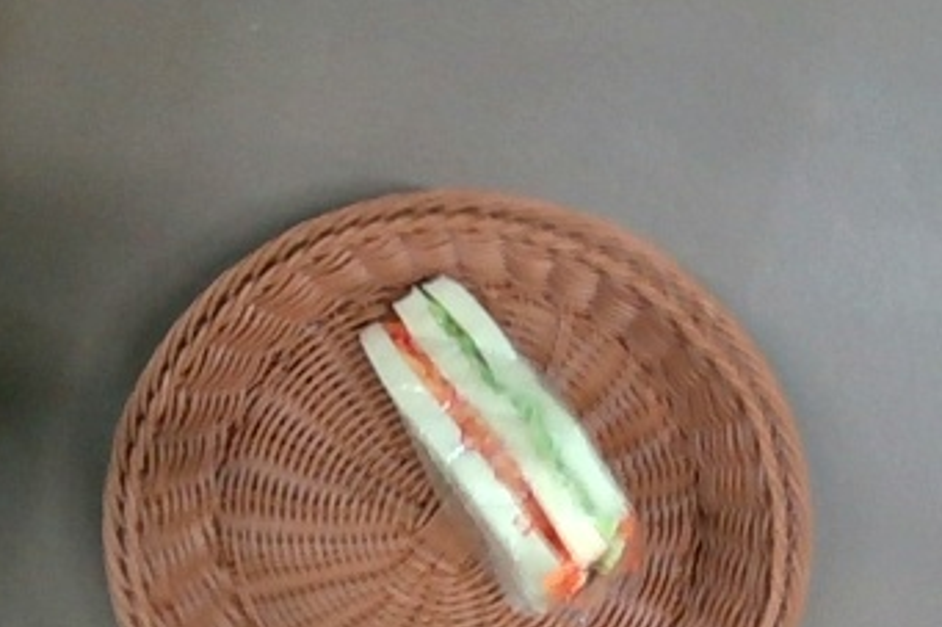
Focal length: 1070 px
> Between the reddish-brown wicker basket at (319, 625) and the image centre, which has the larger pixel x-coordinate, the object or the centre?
the centre
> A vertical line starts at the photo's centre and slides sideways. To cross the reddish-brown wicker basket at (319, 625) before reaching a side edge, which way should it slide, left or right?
left
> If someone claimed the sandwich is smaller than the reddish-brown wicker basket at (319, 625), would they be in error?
no
